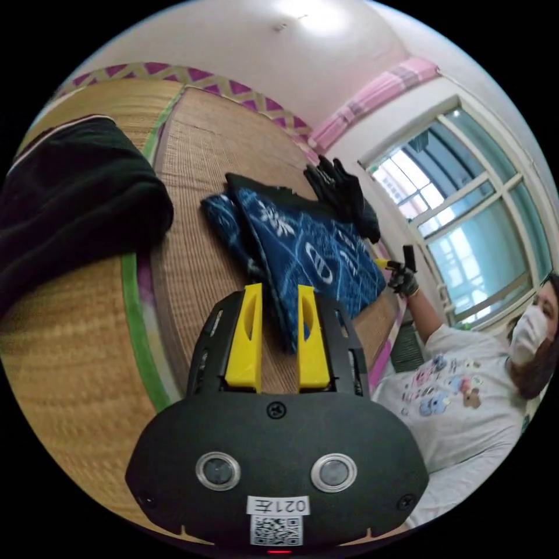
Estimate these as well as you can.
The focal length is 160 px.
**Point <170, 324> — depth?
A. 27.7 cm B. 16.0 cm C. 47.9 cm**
B.

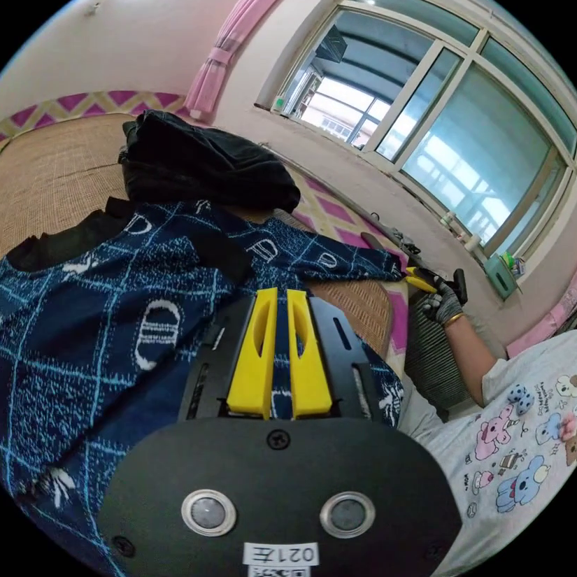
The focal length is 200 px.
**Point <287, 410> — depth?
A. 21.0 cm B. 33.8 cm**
A.

